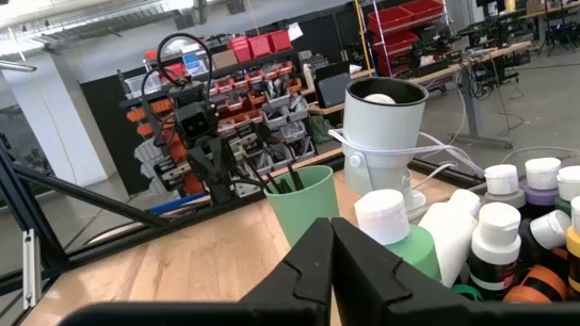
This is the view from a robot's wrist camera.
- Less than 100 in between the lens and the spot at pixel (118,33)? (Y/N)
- N
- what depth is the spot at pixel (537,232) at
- 28.8 cm
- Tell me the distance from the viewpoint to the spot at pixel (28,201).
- 65.7 cm
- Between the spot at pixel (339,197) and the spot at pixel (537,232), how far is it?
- 37.6 cm
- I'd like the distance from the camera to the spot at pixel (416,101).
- 43.7 cm
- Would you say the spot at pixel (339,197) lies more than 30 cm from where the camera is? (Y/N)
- Y
